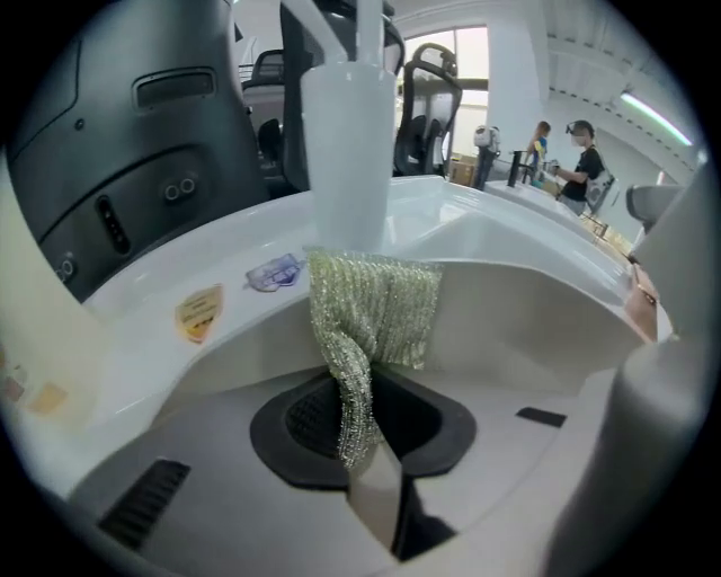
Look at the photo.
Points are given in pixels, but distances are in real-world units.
Length of the straight line joining the spot at pixel (316, 184) and the spot at pixel (390, 278)?
Around 7.4cm.
Tell which is farther away: the spot at pixel (450, 291) or the spot at pixel (341, 367).
That would be the spot at pixel (450, 291).
Range to the spot at pixel (316, 184)?
The spot at pixel (316, 184) sits about 9.4cm away.
